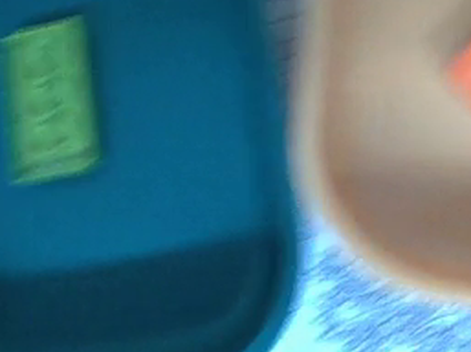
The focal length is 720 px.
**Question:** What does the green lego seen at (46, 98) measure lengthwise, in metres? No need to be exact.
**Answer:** Around 0.07 metres, longest side.

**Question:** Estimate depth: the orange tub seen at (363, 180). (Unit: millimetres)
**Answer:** Roughly 277 millimetres from the viewpoint.

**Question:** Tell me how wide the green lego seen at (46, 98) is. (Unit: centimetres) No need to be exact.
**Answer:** Around 4 centimetres across.

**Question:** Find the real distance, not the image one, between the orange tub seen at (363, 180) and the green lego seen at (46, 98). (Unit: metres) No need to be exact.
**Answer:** About 0.13 metres apart.

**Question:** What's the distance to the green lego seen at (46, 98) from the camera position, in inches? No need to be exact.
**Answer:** I'd say 12 inches.

